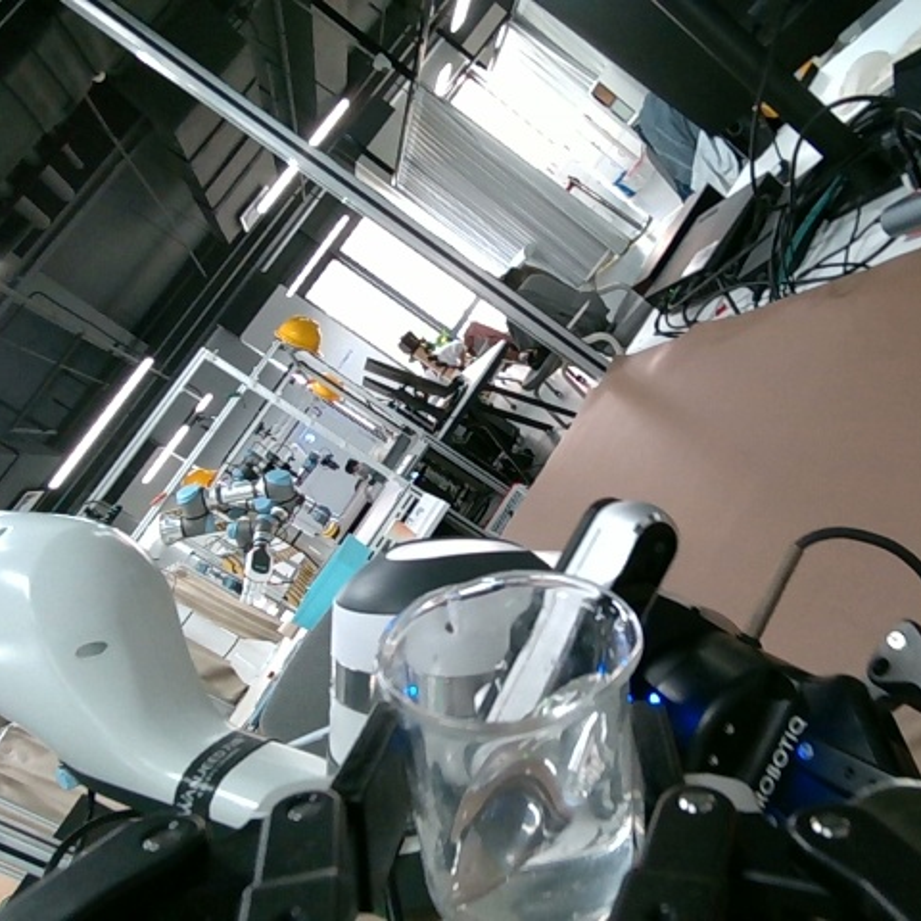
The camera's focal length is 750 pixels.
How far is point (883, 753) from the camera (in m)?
0.241
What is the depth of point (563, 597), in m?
0.165
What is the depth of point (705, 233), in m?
1.189
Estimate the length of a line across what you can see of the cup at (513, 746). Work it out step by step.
True size ≈ 4.1 cm
Endpoints: (412, 747), (632, 745)
Size in pixels = √((632 − 412)² + (747 − 745)²) = 220 px
